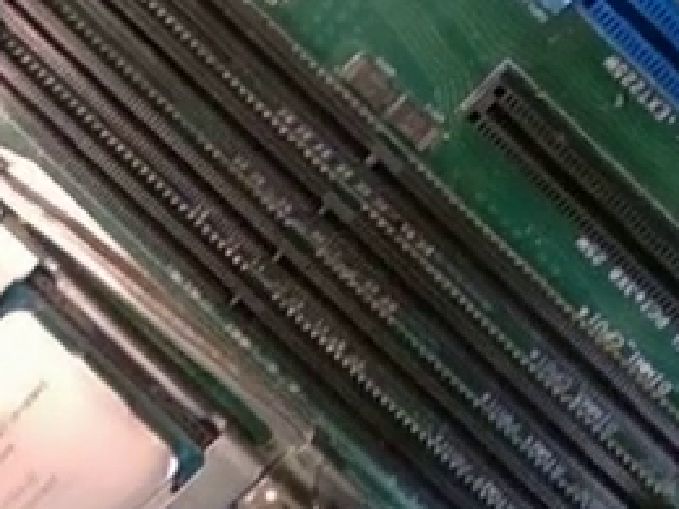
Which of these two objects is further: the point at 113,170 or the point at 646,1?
the point at 113,170

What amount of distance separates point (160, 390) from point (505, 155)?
2.63 inches

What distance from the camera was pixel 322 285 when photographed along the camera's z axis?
158mm

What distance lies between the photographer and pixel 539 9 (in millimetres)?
147

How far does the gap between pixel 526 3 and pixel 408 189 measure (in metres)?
0.031

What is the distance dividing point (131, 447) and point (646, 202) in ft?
0.291

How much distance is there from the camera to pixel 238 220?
158 millimetres

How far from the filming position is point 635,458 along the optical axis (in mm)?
158

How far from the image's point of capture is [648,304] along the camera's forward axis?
153 millimetres

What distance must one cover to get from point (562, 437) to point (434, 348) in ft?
0.077

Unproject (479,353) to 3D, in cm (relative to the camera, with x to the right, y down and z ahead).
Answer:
(2.1, 1.5, 15.7)

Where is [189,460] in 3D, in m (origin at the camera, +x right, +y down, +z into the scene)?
(-0.025, 0.034, 0.167)

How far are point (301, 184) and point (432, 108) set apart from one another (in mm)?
22

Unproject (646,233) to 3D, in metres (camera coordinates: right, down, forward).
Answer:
(0.041, -0.003, 0.143)

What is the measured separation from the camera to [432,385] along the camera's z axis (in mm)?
159

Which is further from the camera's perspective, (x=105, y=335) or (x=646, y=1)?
(x=105, y=335)

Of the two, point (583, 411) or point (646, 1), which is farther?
point (583, 411)

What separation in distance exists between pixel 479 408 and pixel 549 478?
16mm

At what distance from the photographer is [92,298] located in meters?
0.164

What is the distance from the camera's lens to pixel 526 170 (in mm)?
143

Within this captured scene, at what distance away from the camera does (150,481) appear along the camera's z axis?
16.8cm
